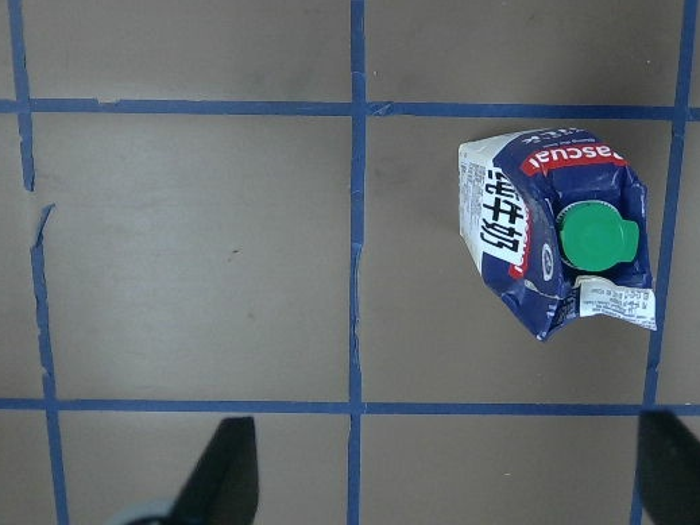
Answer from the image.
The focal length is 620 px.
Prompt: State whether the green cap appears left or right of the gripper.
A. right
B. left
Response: A. right

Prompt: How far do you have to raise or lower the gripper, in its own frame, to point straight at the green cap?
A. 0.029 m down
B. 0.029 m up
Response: B. 0.029 m up

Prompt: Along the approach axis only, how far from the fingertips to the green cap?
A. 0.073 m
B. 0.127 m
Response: B. 0.127 m

